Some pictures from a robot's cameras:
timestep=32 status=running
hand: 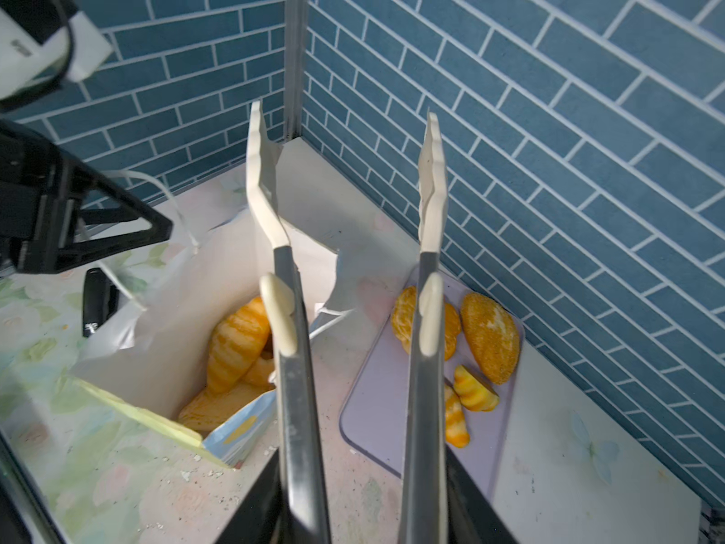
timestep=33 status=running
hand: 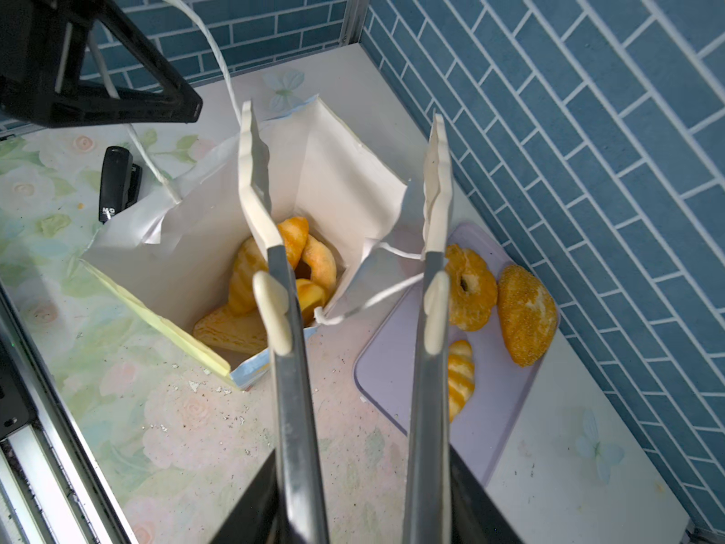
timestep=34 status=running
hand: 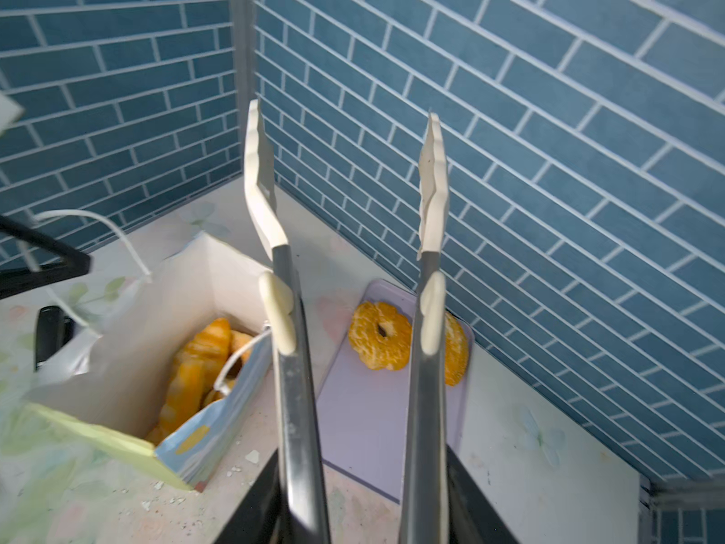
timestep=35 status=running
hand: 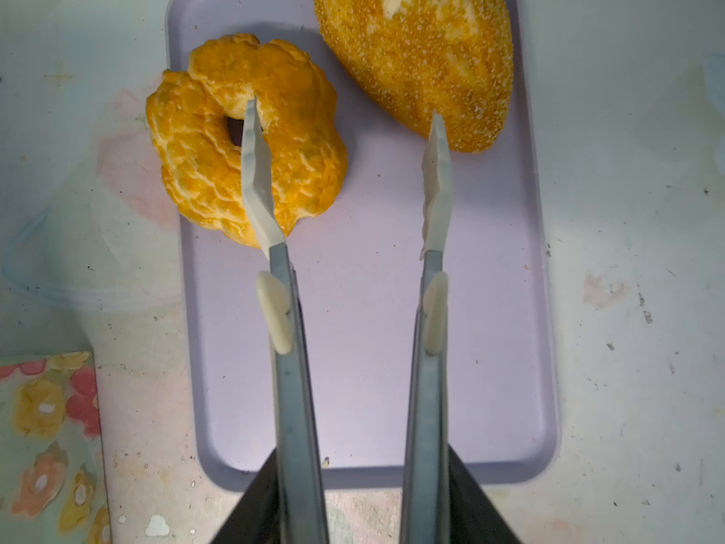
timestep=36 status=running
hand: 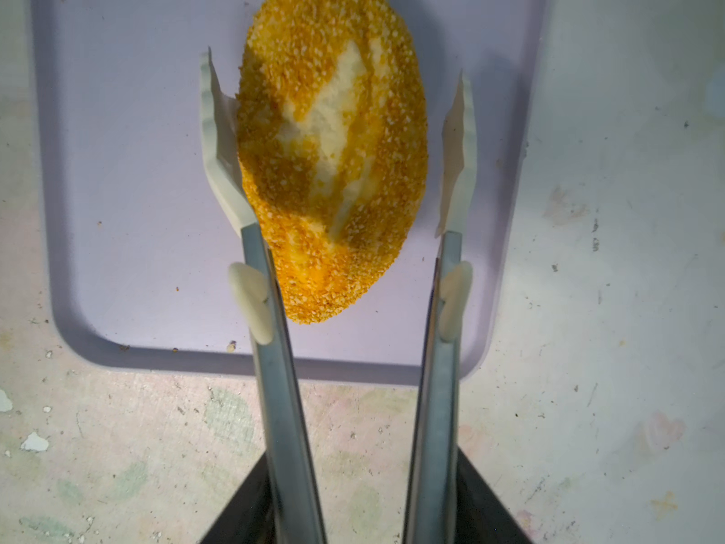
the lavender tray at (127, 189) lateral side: Left.
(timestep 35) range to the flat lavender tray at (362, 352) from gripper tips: 5.6 inches.
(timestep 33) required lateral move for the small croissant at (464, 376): Right.
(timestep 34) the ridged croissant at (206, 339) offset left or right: 8.3 inches left.
